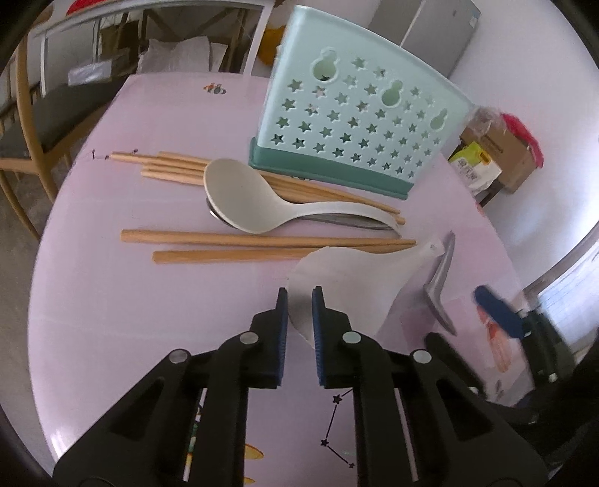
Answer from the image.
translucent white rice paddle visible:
Yes.
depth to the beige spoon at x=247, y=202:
0.144m.
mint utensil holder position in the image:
x=359, y=127
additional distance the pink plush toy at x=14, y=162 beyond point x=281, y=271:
Not in this picture.
